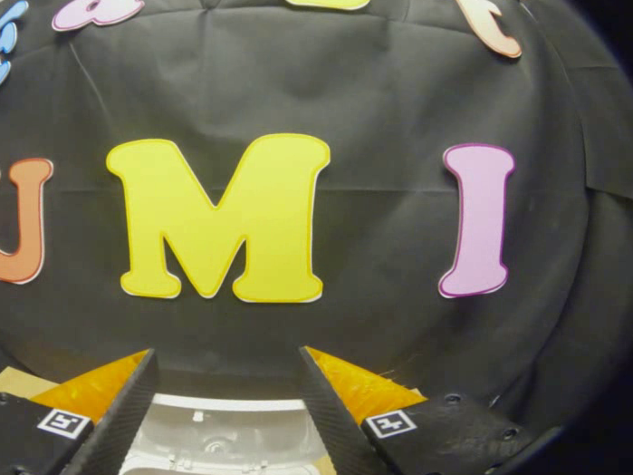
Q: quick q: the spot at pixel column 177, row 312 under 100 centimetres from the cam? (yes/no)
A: Yes
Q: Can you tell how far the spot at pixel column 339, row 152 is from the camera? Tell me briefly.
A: About 43.0 centimetres.
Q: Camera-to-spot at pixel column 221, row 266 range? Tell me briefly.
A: Roughly 42.8 centimetres.
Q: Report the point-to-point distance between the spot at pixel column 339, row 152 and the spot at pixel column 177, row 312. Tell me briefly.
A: Looks like 38.6 centimetres.
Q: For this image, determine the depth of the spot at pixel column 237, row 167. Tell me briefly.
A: Roughly 40.7 centimetres from the viewpoint.
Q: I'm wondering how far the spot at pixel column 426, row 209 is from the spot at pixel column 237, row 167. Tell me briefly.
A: 30.4 centimetres or so.
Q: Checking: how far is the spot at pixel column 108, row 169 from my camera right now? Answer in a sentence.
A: Its depth is about 37.3 centimetres.
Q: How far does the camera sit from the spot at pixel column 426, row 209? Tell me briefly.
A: Depth: 46.1 centimetres.
